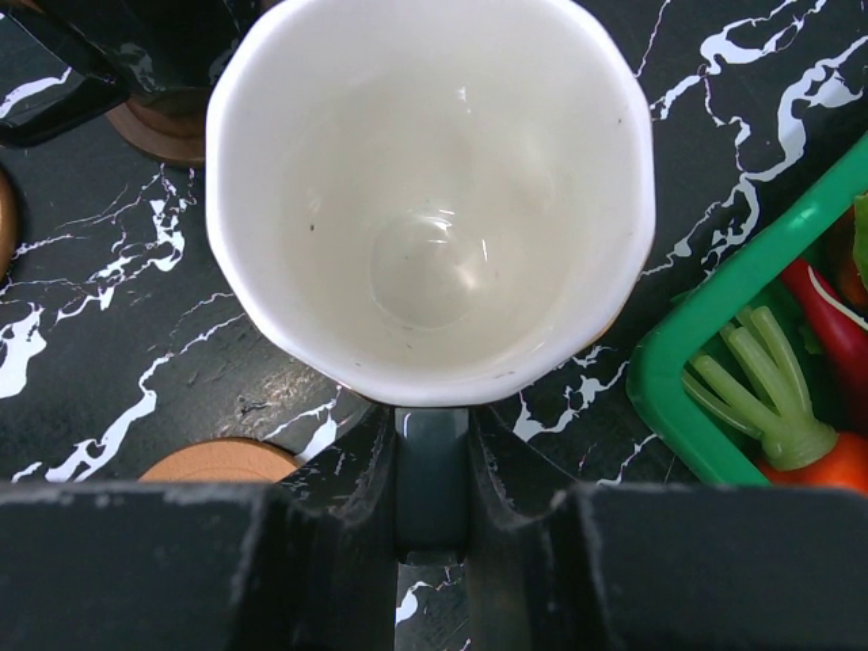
Operator: Suppose the robot spins its wrist half a turn around the camera's viewing axis. Would the handle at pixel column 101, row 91 then appear right or left of the cup? Return JSON.
Robot: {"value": "right"}
Operator: Which direction, right or left, is a sideways-moving arm going if it passes over the cup before the handle? Return JSON.
Robot: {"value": "left"}
Operator: Suppose the image is cut down the middle and the two halves trade places. Would the wooden coaster at pixel column 227, row 460 then sit in the right-hand half? Return JSON.
Robot: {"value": "yes"}
